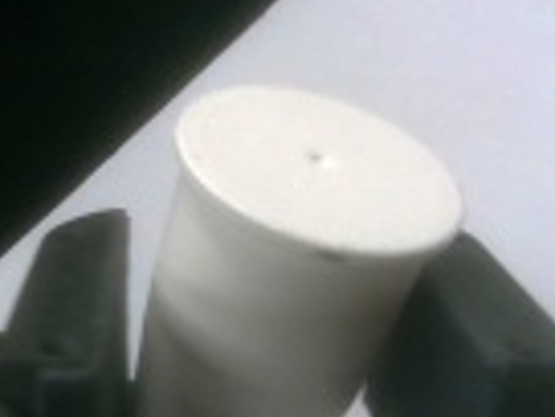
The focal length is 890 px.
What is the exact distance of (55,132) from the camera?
1.040 m

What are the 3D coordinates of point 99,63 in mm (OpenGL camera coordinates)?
(-215, 174, -1054)

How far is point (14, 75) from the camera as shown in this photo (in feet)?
3.270

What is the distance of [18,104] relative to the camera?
100.8 centimetres

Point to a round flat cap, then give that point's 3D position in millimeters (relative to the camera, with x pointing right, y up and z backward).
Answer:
(316, 165), at (3, 4, -83)

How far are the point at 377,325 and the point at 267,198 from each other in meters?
0.016

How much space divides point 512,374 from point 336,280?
1.5 centimetres

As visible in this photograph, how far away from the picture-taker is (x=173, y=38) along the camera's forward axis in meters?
1.105

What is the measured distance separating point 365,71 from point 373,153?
0.351m

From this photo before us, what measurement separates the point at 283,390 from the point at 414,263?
1.7cm

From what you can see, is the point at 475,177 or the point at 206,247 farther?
the point at 475,177

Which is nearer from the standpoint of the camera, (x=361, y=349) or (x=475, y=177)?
(x=361, y=349)

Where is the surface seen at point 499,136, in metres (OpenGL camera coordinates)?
(0.082, 0.027, -0.347)

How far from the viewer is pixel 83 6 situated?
1027 mm

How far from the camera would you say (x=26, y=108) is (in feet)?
3.325

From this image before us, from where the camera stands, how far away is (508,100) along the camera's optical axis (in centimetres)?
36.1

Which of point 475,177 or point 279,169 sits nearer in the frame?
point 279,169

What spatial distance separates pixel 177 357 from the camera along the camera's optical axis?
83 millimetres
